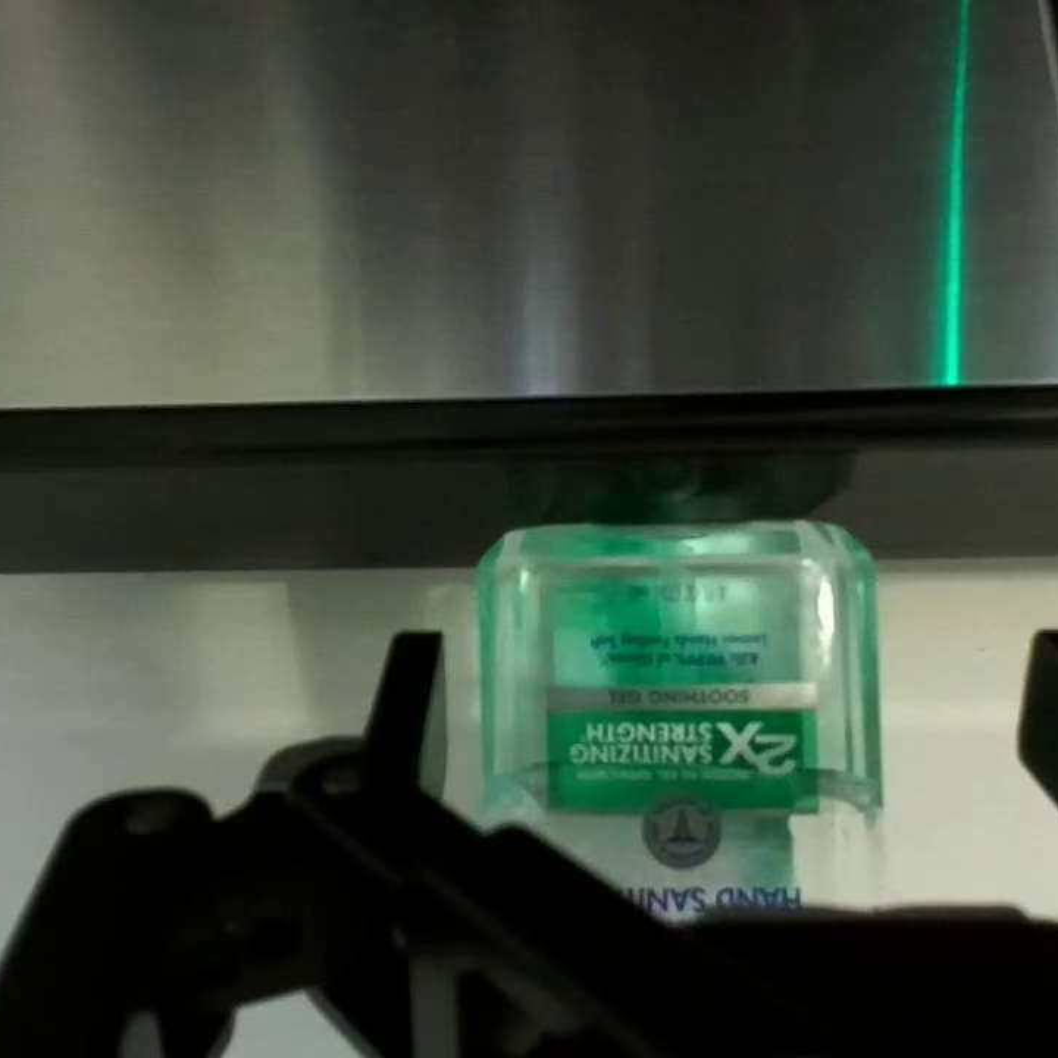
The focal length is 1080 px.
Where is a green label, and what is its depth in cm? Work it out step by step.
Position in the image: (711, 744)
Edge pixels: (549, 752), (815, 747)
Size in pixels = √((815 − 549)² + (752 − 747)²) = 266 px
Actual size ≈ 4.5 cm
Depth = focal length × actual size ÷ size in pixels = 1080 × 4.5 ÷ 266 = 18.3 cm
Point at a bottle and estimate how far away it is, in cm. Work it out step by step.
Position in the image: (679, 641)
Edge pixels: (482, 725), (878, 719)
Size in pixels = √((878 − 482)² + (725 − 719)²) = 396 px
Actual size ≈ 6.9 cm
Depth = focal length × actual size ÷ size in pixels = 1080 × 6.9 ÷ 396 = 18.8 cm
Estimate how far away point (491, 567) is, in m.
0.201
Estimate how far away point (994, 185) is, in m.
0.189
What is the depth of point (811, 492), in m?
0.195
